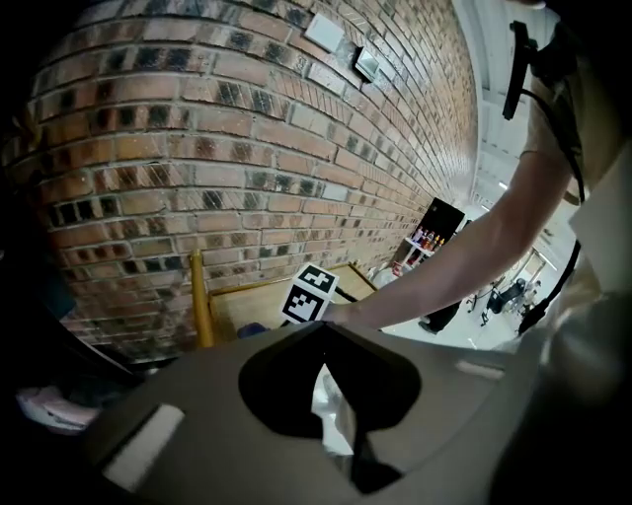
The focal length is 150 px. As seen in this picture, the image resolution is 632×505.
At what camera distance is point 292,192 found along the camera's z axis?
42.5 centimetres

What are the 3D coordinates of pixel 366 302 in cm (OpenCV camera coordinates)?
(7.5, 8.2, 22.4)

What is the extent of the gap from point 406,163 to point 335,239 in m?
0.547

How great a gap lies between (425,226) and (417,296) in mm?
1517

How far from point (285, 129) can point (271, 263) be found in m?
0.442

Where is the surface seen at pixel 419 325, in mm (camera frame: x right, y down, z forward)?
(1171, 885, 1455)

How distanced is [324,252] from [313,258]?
0.063 m

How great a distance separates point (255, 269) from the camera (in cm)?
52.7

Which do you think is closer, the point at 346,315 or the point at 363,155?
the point at 346,315

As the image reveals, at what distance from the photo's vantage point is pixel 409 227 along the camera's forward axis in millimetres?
1253

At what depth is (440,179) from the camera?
1.058 m

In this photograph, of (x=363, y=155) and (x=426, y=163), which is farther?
(x=426, y=163)

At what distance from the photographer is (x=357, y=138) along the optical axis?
16.37 inches

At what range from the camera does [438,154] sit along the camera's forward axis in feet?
2.579

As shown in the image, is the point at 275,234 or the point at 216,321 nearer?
the point at 216,321

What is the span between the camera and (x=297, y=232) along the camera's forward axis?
53.7cm

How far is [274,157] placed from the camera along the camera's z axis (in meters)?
0.330

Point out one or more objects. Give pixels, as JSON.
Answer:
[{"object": "cloth", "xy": [253, 331]}]
